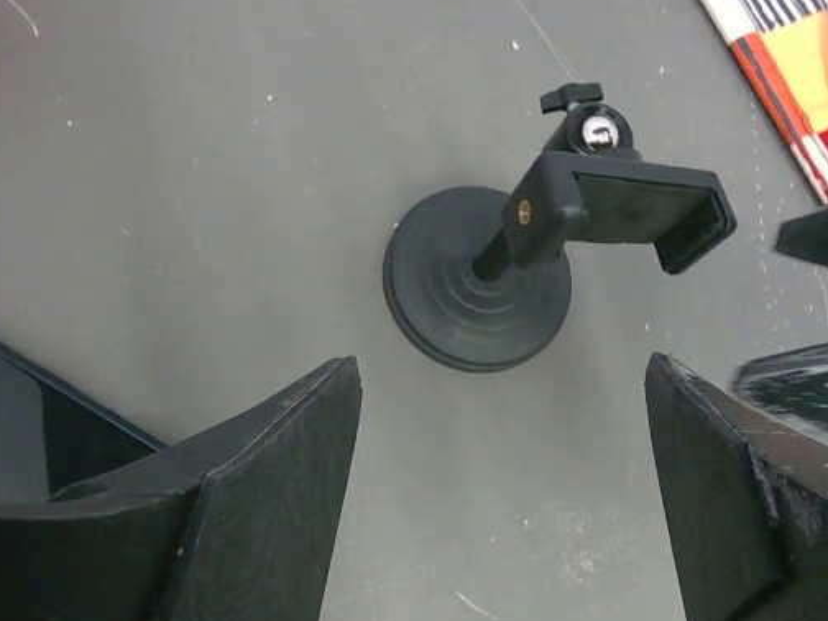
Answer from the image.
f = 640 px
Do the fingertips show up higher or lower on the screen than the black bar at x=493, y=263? lower
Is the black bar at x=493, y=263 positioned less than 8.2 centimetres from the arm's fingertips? nope
